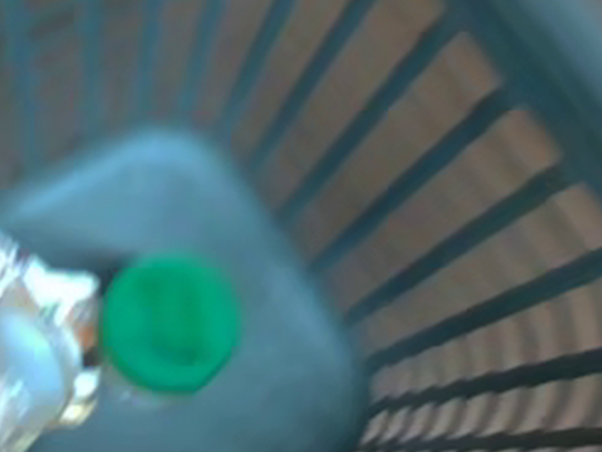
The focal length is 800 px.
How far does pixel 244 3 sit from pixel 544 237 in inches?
7.31

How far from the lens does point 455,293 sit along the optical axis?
374 millimetres

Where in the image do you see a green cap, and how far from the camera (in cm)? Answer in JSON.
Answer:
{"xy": [173, 325], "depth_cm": 38.3}

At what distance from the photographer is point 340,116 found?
0.387 meters

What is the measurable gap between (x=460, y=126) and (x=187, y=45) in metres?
0.171

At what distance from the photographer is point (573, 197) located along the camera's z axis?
29.5 centimetres

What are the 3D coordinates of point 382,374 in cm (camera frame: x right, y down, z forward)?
(4.5, 8.4, 45.4)

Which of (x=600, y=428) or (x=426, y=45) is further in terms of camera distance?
(x=426, y=45)

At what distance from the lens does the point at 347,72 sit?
0.367 metres

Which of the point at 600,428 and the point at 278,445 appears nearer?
the point at 600,428

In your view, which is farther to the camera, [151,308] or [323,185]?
[323,185]

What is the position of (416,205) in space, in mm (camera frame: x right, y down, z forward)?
(52, -9, 370)

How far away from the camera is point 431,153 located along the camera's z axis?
347 millimetres

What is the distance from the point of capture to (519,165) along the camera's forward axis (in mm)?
310

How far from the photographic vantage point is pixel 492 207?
0.331m

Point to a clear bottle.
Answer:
[23,367]

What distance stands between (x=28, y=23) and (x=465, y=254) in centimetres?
21.3

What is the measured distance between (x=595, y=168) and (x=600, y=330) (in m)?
0.060

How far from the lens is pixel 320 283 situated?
473 mm
